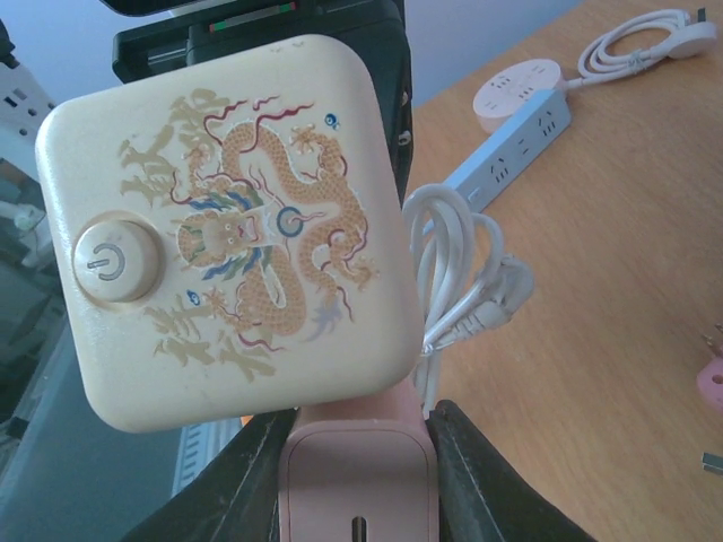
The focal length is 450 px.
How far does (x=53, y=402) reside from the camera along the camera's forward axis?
72.2 centimetres

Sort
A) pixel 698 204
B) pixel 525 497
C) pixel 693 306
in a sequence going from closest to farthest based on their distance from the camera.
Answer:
pixel 525 497 → pixel 693 306 → pixel 698 204

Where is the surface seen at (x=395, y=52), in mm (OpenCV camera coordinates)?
(11, -65, 133)

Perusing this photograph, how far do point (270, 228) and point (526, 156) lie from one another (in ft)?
1.452

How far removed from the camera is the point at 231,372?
6.6 cm

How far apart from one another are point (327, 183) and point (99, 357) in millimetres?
44

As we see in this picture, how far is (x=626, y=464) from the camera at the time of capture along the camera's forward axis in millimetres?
259

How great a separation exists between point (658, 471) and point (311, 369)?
0.275m

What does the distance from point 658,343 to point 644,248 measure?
8.1cm

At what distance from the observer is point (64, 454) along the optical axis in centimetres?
60.4

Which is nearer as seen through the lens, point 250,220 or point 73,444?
point 250,220

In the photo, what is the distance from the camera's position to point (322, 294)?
0.065m

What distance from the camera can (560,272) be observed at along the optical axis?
36.2cm

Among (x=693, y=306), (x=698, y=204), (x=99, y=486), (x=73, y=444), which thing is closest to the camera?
(x=693, y=306)

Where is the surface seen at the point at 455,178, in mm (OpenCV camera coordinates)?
(96, -88, 439)

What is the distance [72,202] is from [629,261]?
0.366 metres

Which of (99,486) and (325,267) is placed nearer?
(325,267)

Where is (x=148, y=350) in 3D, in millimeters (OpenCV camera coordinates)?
(-32, 13, 67)

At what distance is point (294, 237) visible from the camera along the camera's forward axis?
64 millimetres

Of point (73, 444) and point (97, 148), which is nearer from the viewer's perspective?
point (97, 148)

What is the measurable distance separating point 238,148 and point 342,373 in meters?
0.036

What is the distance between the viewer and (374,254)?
0.064m

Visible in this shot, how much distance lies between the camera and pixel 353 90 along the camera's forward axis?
6.3cm
